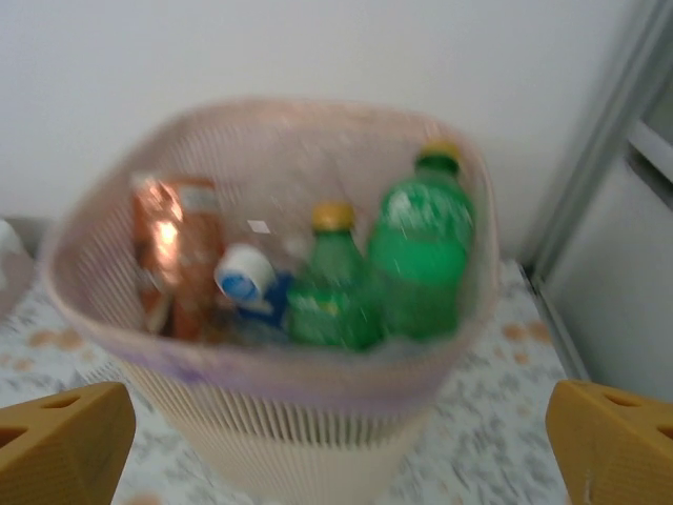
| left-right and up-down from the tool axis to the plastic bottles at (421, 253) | right: 48 mm and down: 35 mm |
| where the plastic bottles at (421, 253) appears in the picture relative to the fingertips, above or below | above |
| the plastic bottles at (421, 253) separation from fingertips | 158 mm |
